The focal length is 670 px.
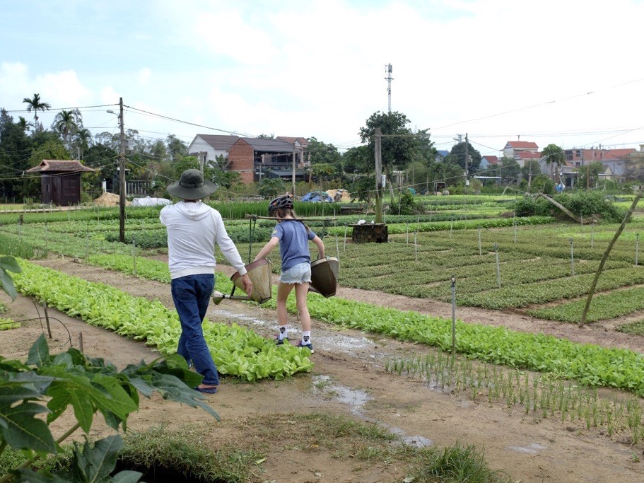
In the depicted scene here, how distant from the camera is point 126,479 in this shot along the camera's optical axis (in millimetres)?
2426

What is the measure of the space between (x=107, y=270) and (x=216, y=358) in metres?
10.5

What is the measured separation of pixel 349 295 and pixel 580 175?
5785cm

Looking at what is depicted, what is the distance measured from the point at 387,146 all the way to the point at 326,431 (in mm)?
33932

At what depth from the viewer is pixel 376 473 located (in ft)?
14.4

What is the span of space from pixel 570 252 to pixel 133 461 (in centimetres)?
1762

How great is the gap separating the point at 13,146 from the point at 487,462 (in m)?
52.4

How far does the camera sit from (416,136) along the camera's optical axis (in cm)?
3582

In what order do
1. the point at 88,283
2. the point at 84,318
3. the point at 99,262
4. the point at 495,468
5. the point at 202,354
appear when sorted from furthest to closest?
the point at 99,262
the point at 88,283
the point at 84,318
the point at 202,354
the point at 495,468

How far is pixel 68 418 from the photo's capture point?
210 inches

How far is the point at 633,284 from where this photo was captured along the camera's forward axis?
577 inches

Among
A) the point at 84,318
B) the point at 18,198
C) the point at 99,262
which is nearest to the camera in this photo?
the point at 84,318

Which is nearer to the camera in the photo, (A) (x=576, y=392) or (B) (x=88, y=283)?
(A) (x=576, y=392)

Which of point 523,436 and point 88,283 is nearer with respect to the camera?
point 523,436

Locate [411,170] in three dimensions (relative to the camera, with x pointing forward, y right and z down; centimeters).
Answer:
(6283, 830, -665)

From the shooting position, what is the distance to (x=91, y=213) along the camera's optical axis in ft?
127

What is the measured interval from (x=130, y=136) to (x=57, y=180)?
20.5 m

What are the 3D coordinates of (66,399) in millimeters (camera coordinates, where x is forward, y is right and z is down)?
(2181, -831, 516)

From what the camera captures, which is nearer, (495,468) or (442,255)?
(495,468)

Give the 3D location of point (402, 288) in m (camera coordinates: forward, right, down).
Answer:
(14.20, 1.70, 0.98)

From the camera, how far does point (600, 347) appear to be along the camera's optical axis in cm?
830

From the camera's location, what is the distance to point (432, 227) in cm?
3068

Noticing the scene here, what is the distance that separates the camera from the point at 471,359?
794 cm
